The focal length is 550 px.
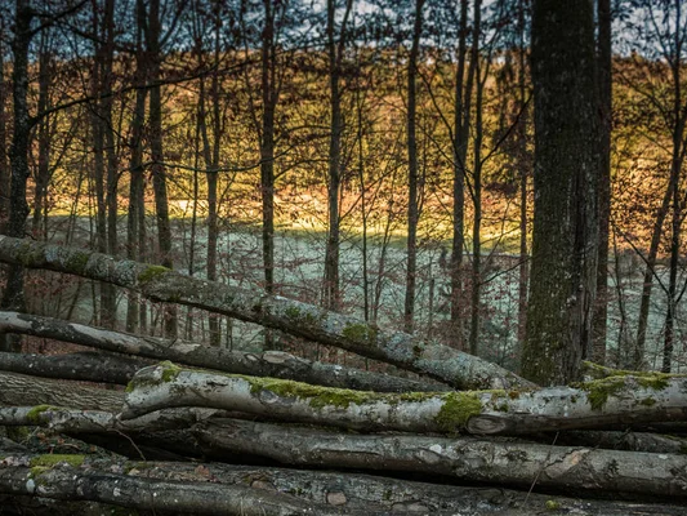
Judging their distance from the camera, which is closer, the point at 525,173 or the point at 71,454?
the point at 71,454

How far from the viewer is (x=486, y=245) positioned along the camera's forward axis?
855 inches

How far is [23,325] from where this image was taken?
15.8ft

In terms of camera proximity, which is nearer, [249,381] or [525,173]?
[249,381]

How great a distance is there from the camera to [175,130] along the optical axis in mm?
13532

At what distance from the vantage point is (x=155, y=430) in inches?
136

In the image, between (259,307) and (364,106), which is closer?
(259,307)

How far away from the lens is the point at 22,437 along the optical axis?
4135 mm

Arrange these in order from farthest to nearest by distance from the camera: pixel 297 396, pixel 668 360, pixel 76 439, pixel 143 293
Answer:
pixel 668 360
pixel 143 293
pixel 76 439
pixel 297 396

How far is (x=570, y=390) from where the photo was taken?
9.66 feet

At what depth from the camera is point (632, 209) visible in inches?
505

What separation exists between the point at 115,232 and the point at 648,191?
495 inches

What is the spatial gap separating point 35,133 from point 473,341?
33.7 ft

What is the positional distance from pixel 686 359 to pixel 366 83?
30.2 ft

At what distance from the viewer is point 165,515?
3.15 metres

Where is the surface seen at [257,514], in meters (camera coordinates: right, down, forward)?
(-0.46, 1.35, 2.86)

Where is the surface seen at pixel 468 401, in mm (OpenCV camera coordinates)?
(679, 782, 2993)

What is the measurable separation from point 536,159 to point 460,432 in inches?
119

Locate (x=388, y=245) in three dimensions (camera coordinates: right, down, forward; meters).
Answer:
(1.39, -0.38, 16.98)

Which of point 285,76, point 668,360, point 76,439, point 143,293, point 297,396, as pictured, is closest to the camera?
point 297,396

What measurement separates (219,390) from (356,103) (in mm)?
12406

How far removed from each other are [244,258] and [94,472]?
34.3 ft

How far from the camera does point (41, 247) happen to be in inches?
202
